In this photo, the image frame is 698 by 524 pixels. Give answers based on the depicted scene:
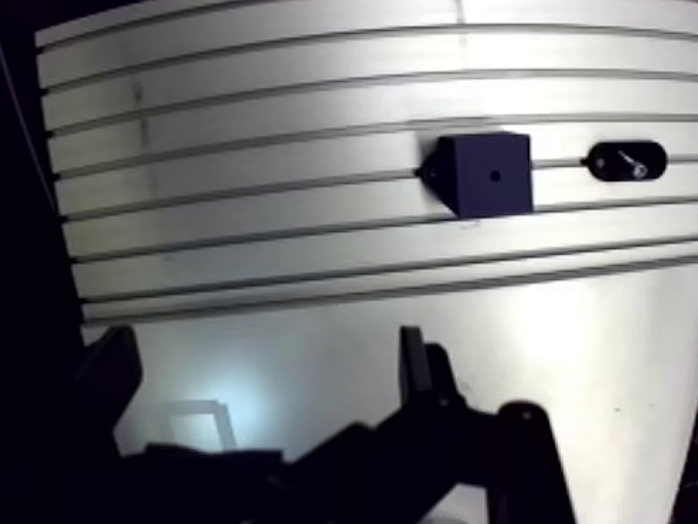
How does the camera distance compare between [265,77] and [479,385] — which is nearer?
[265,77]

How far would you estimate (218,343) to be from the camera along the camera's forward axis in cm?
59.3

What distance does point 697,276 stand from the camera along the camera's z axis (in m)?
0.581

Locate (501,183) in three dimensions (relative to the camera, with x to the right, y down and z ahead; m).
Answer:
(0.143, -0.074, 0.492)

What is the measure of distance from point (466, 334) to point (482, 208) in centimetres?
16.3

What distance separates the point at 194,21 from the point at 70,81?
0.518 ft

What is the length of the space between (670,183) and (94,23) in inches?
26.94

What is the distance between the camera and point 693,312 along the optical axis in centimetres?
59.2

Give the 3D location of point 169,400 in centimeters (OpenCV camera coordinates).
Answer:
(-21.7, 16.5, 61.4)

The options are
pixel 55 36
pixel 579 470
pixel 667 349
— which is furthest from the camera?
pixel 579 470

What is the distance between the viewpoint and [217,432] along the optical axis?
62.6cm

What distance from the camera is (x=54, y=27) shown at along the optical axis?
502 mm

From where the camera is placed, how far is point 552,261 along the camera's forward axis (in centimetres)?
58.7

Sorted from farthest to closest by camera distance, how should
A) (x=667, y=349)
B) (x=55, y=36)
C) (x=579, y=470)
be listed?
1. (x=579, y=470)
2. (x=667, y=349)
3. (x=55, y=36)

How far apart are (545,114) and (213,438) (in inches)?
21.26

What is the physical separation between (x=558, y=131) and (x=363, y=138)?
21.3 cm

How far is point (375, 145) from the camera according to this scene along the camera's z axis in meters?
0.550

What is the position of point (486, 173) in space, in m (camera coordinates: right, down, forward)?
(0.127, -0.083, 0.490)

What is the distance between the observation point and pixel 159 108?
1.762 feet

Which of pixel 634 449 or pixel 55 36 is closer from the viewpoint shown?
pixel 55 36

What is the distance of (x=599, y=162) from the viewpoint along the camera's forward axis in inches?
21.40

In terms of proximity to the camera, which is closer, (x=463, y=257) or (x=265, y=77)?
(x=265, y=77)

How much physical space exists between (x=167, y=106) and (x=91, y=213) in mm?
150
